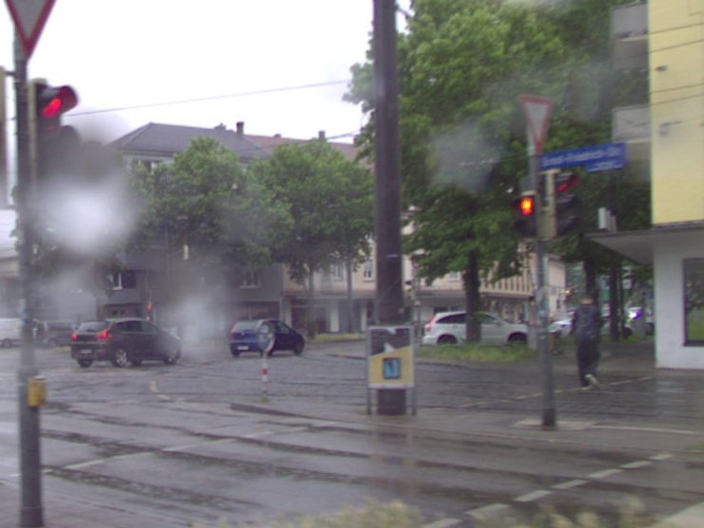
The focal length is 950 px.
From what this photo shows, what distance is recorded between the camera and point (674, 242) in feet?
83.8

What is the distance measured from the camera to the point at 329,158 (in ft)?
249

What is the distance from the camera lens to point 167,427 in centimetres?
1273

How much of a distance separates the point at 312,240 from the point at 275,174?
566 centimetres

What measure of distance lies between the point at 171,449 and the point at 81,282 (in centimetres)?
5465

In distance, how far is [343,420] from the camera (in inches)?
526

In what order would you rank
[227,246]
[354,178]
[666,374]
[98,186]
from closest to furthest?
[666,374] → [98,186] → [227,246] → [354,178]

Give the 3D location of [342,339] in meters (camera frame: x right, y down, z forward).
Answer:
(-0.92, 5.89, 77.27)

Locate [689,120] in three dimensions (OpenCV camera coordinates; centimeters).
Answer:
(775, -326, 2540)

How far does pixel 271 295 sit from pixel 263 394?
64.8 metres

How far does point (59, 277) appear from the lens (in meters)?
61.8

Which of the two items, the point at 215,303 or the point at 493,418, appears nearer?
the point at 493,418

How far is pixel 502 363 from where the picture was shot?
30.8m

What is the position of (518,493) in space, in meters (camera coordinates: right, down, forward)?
(1.32, 1.83, 8.17)

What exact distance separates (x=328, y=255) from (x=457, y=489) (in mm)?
63625

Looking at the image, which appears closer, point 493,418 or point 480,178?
point 493,418

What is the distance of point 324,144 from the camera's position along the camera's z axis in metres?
76.5

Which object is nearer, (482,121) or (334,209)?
(482,121)

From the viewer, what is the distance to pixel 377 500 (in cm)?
1366

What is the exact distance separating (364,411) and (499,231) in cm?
1979

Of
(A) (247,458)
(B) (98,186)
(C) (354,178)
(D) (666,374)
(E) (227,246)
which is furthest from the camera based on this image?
(C) (354,178)

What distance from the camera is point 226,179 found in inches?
2608

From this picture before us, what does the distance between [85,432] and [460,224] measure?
79.6ft
